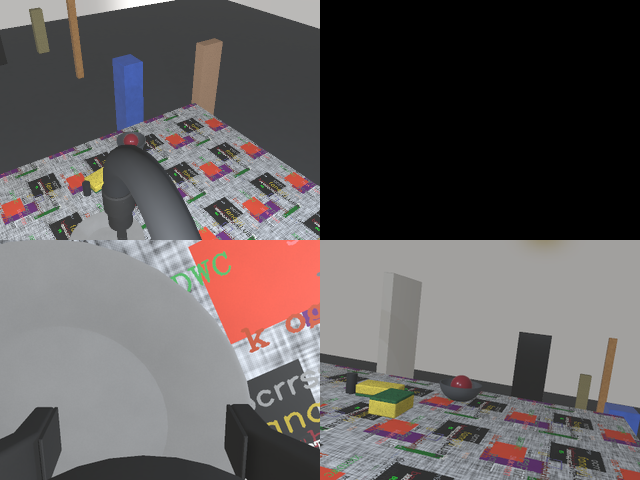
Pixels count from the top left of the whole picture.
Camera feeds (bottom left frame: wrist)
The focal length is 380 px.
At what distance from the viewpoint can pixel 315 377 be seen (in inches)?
8.57

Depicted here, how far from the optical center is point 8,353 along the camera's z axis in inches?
8.04

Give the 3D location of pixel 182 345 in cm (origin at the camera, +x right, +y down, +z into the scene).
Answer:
(1.1, -0.7, 19.6)

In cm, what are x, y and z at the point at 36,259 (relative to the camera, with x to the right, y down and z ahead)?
(-5.8, -4.7, 17.7)

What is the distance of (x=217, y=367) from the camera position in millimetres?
196

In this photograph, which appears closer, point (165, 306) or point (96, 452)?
point (165, 306)

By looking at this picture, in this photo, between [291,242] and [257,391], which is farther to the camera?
[257,391]

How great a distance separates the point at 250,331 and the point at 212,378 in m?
0.03

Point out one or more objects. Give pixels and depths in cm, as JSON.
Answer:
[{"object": "plate", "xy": [74, 356], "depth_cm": 20.6}]

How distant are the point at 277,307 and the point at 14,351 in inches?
5.62

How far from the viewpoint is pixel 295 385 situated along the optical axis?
0.717 ft

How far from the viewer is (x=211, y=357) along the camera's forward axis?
195mm

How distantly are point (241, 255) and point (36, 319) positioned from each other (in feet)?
0.36

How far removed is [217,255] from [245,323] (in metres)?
0.04

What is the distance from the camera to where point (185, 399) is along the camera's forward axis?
21.0 cm

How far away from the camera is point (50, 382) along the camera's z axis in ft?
0.69

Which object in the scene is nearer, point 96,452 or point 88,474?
point 88,474

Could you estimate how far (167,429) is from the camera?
220 mm
